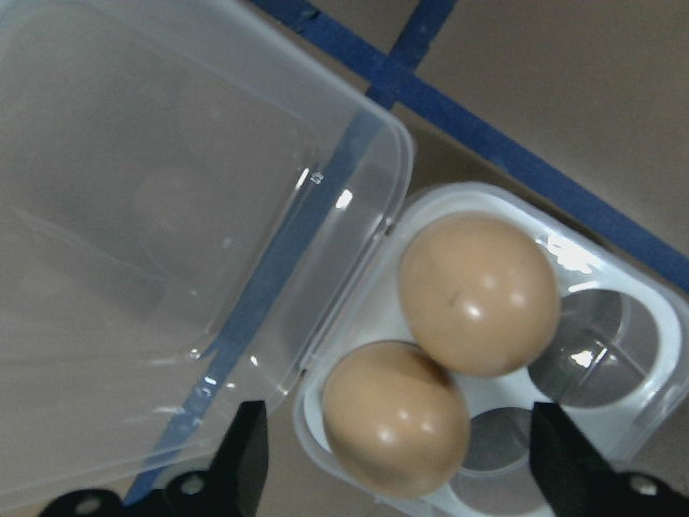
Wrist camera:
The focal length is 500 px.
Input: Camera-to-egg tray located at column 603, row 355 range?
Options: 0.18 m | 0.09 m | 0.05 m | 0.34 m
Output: 0.18 m
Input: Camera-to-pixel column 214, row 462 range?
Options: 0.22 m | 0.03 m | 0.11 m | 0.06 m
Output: 0.11 m
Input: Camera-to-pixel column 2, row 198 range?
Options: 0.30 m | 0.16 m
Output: 0.16 m
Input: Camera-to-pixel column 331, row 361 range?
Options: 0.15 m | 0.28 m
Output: 0.15 m
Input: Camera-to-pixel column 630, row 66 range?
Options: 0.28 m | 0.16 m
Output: 0.16 m
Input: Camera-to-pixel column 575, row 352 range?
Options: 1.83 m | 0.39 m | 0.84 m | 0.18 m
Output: 0.18 m
